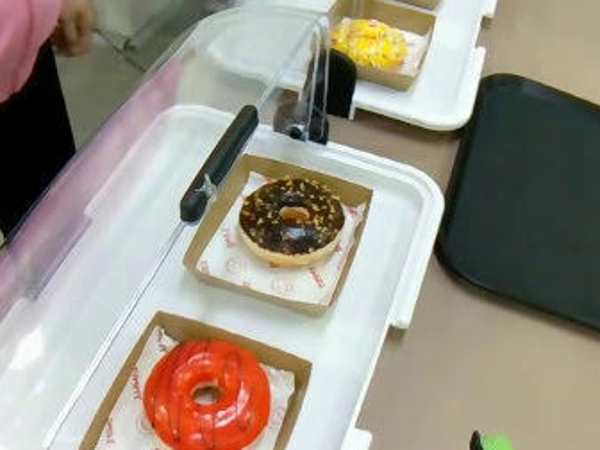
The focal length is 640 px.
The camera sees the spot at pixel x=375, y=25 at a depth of 76.8 centimetres.
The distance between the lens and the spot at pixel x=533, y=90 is 76.3 centimetres.
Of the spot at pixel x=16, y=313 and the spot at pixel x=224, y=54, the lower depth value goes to the spot at pixel x=16, y=313.
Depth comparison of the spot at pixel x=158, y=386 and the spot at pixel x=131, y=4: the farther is the spot at pixel x=131, y=4.
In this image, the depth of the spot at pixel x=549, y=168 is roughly 68.3 centimetres.
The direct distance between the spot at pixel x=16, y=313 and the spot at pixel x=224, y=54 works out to 27.6 centimetres.
